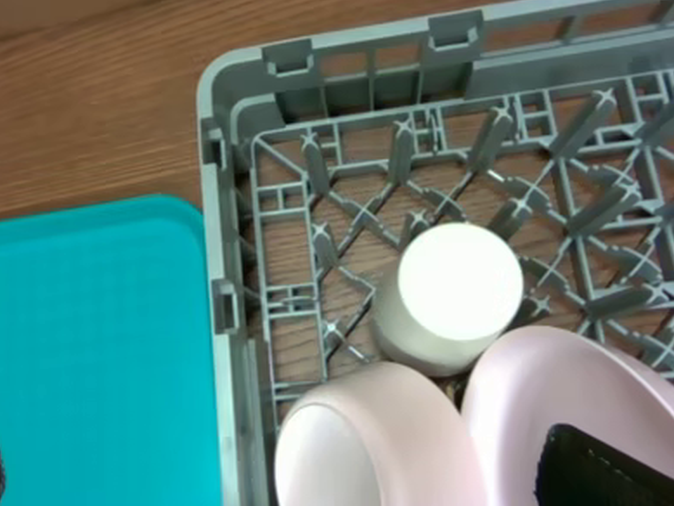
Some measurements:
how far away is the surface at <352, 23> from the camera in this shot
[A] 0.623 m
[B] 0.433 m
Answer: [B]
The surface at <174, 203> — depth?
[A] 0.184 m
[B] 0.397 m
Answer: [B]
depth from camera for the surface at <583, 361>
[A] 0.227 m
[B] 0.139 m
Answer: [A]
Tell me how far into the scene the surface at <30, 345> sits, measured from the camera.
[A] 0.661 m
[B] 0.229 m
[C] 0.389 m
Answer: [C]
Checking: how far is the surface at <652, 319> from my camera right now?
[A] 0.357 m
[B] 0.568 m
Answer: [A]
